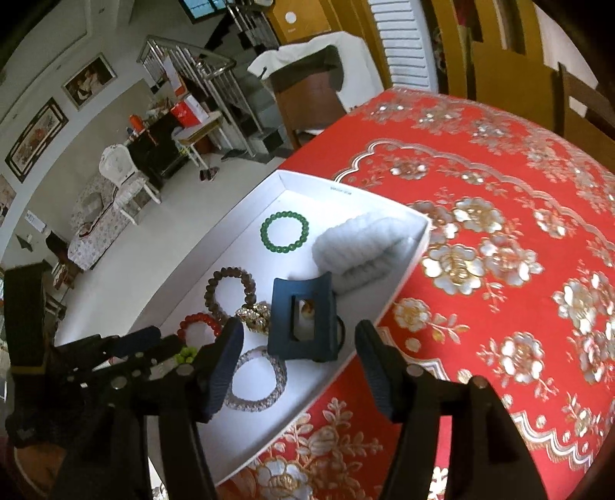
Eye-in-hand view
Pixel (250, 128) — depth?

79.0 inches.

How far away does pixel (444, 328) sit from the point where this was shot?

6.1 inches.

distance from camera to pixel (190, 282)?

10.7 inches.

depth of pixel (298, 147) relative to pixel (227, 262), how much more

30.6 inches.

Camera-to-pixel (364, 236) range?

7.2 inches.

Looking at this photo, what's the depth of pixel (312, 94)?

31.3 inches.

What's the spatial distance between pixel (444, 328) and pixel (227, 262)?

9.4 inches.

